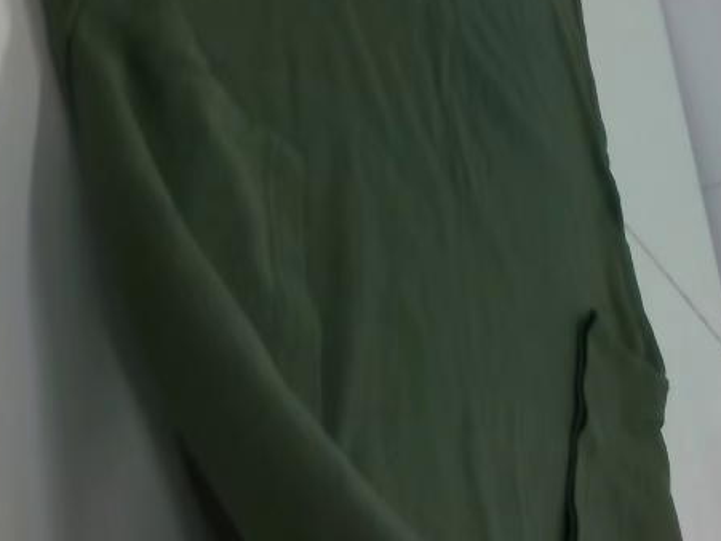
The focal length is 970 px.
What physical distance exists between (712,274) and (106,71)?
0.836 meters

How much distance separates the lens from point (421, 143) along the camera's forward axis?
0.417 m

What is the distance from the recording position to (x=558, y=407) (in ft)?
1.560

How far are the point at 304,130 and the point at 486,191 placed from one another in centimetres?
16.0

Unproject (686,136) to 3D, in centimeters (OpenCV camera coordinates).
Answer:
(33.9, -13.9, 105.1)

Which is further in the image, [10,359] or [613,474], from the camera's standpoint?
[613,474]

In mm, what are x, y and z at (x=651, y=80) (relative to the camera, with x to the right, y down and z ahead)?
(274, -180, 951)

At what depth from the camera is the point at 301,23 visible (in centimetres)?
35.1

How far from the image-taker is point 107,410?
0.218 m

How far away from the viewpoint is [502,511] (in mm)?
392

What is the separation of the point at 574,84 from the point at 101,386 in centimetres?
50.9

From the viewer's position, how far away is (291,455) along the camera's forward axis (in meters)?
0.225

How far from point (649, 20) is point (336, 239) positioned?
0.811 m

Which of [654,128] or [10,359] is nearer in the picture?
[10,359]

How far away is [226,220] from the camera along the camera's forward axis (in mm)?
265

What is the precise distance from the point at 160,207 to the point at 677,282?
65.4 centimetres

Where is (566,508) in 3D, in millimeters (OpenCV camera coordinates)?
(94, 109, 454)

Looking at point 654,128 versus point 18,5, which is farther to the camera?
point 654,128

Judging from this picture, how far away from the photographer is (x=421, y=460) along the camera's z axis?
0.344 meters

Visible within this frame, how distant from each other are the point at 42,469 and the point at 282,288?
0.348 ft

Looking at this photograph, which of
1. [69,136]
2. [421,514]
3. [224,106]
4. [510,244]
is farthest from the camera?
[510,244]

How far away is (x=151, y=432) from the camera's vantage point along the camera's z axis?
8.98 inches

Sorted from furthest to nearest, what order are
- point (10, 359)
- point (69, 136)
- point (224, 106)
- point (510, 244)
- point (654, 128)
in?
point (654, 128)
point (510, 244)
point (224, 106)
point (69, 136)
point (10, 359)
